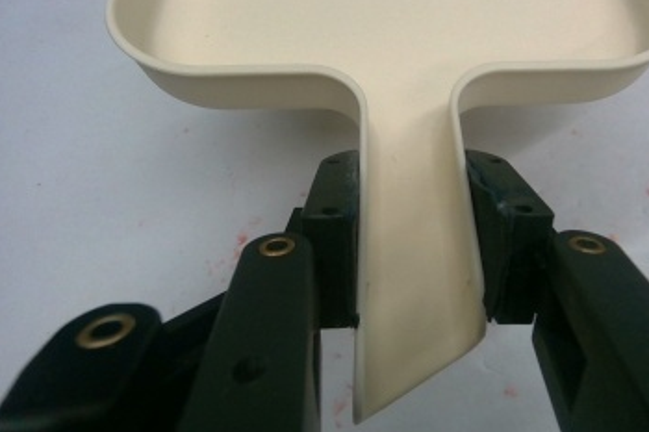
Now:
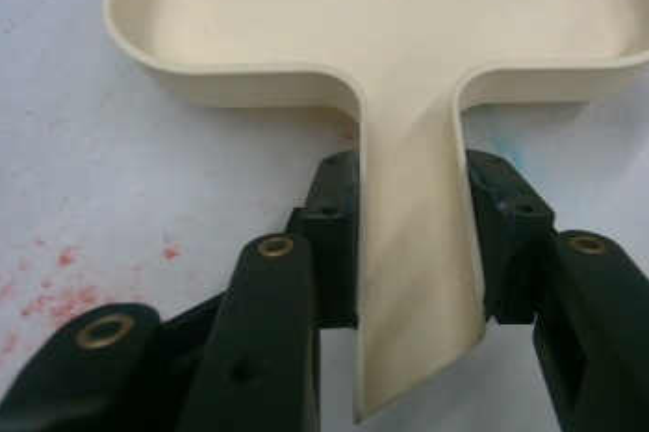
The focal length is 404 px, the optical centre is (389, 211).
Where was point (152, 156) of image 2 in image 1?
hidden
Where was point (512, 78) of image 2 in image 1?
moved
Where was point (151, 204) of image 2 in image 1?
hidden
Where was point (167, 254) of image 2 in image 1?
hidden
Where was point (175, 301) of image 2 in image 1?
hidden
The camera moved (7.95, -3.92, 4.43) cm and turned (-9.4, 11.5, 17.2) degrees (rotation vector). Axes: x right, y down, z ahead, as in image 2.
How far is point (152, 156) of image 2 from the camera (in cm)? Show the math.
Match in image 1: hidden, so can't triangulate
Estimated depth: about 13.7 cm
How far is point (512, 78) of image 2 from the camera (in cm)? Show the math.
Match in image 1: it moved, so can't triangulate
Estimated depth: about 10.6 cm
